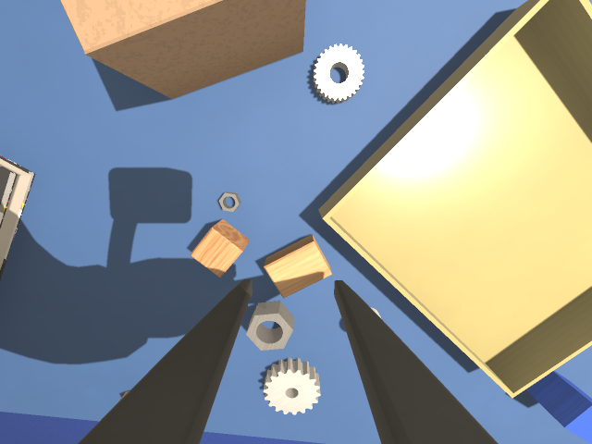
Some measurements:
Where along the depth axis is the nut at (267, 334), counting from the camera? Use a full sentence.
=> Along the camera's viewing axis, the nut at (267, 334) is 20 cm out.
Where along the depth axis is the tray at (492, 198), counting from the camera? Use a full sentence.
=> Along the camera's viewing axis, the tray at (492, 198) is 17 cm out.
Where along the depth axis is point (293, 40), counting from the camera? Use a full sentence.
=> Along the camera's viewing axis, point (293, 40) is 13 cm out.
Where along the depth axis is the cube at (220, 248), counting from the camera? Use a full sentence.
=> Along the camera's viewing axis, the cube at (220, 248) is 16 cm out.
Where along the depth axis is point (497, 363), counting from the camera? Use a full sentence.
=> Along the camera's viewing axis, point (497, 363) is 20 cm out.
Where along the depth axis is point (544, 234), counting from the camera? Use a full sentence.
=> Along the camera's viewing axis, point (544, 234) is 18 cm out.
